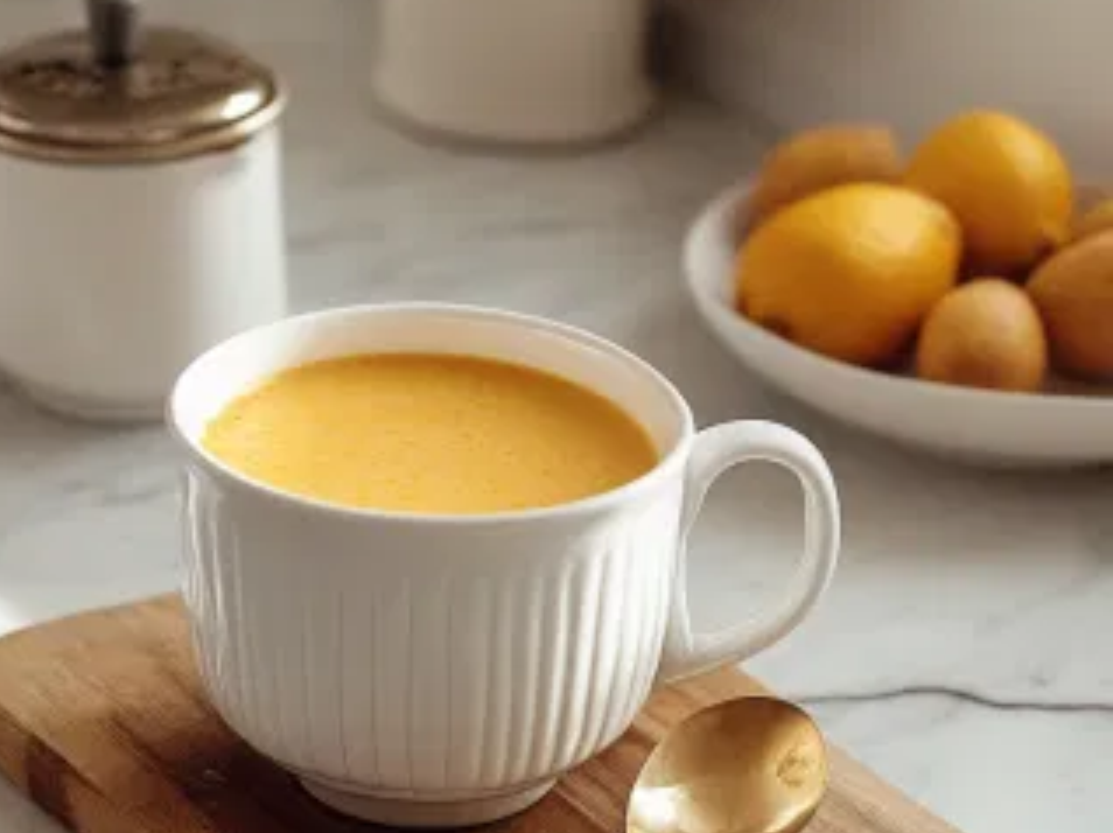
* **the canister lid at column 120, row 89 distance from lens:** 115.0cm
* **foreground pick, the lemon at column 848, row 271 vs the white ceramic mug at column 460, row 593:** the white ceramic mug
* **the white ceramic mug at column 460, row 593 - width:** 10.9cm
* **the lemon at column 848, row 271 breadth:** 5.9cm
